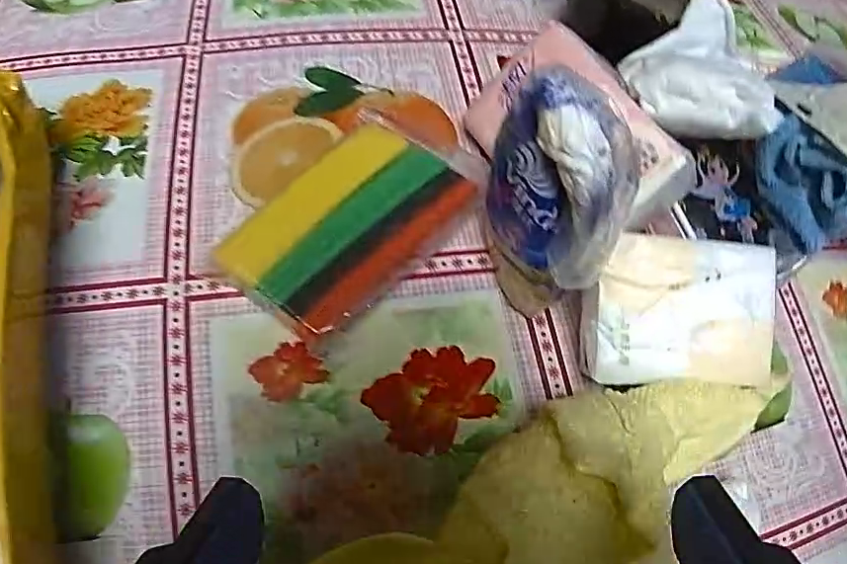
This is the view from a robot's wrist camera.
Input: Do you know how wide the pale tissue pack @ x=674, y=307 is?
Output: Best guess: 4.5 cm.
